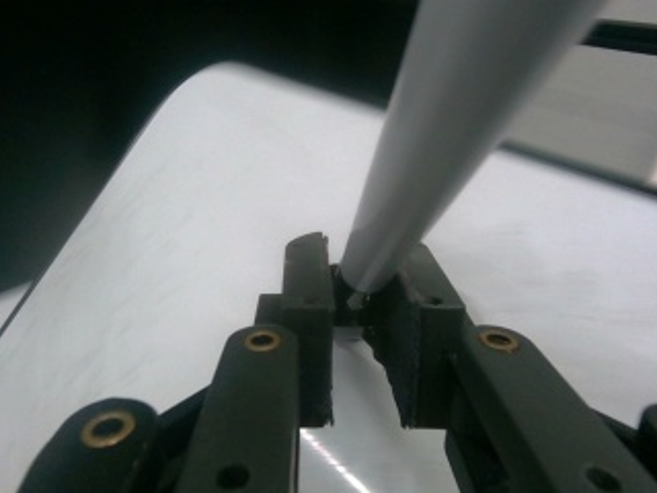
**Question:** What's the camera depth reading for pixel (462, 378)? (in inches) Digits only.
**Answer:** 2.7

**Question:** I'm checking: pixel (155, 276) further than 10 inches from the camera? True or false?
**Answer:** False.

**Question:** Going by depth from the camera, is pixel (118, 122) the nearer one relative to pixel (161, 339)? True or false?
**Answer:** False.

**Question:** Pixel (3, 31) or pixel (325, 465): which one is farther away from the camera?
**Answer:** pixel (3, 31)

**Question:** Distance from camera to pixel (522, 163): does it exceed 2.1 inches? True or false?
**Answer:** True.

